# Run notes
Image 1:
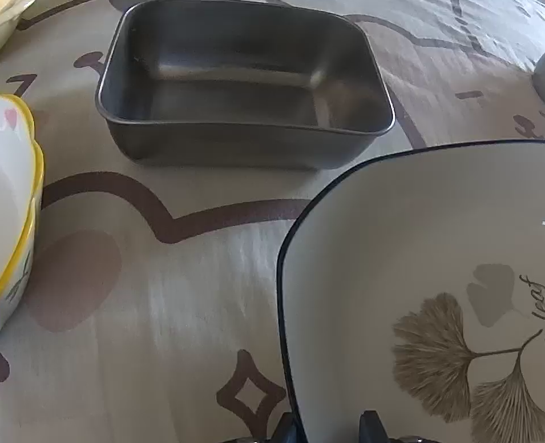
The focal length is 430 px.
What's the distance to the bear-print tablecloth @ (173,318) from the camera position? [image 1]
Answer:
6.8 inches
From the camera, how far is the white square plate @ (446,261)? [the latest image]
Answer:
7.1 inches
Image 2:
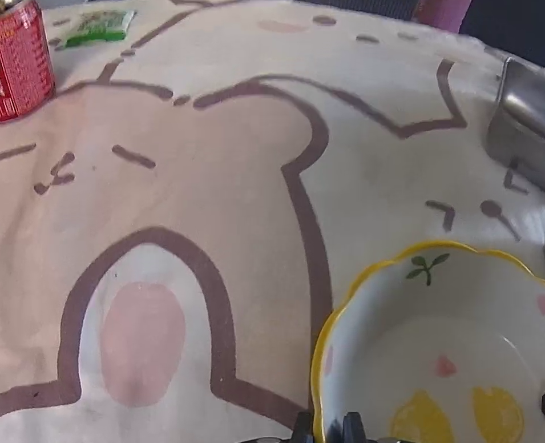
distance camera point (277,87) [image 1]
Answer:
10.1 inches
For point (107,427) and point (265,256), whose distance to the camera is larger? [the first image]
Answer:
Point (265,256)
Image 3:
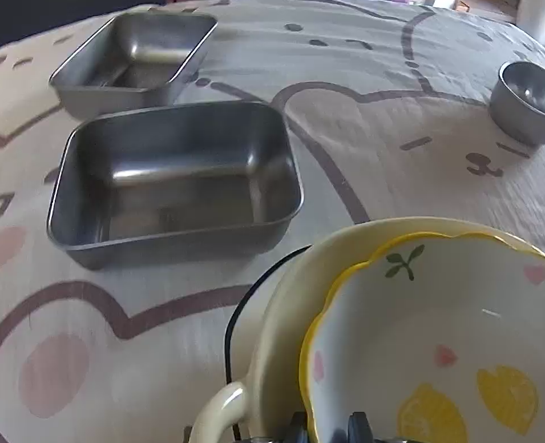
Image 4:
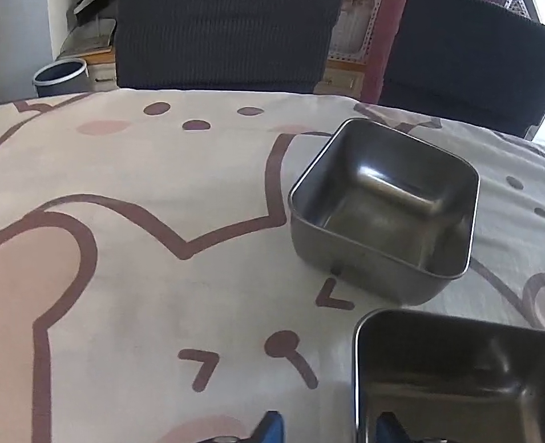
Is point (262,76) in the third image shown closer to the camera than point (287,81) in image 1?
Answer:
No
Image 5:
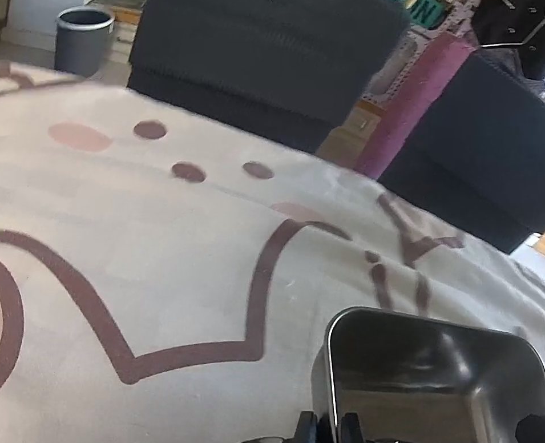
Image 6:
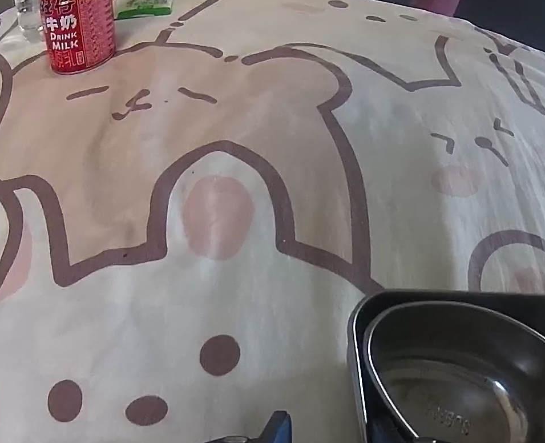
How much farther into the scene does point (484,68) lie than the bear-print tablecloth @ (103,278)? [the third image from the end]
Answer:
22.1 inches
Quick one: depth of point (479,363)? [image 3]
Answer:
6.5 inches
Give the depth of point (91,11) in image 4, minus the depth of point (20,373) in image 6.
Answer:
64.7 inches
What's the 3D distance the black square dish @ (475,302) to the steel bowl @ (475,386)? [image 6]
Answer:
1.7 inches
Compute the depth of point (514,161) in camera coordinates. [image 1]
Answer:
6.8 inches
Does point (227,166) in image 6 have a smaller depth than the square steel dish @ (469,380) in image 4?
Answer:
No
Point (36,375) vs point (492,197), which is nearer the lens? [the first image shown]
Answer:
Point (36,375)
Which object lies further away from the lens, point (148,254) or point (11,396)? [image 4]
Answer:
Point (148,254)
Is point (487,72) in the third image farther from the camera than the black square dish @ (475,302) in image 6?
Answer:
Yes
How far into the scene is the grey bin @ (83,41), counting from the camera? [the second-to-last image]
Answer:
59.3 inches
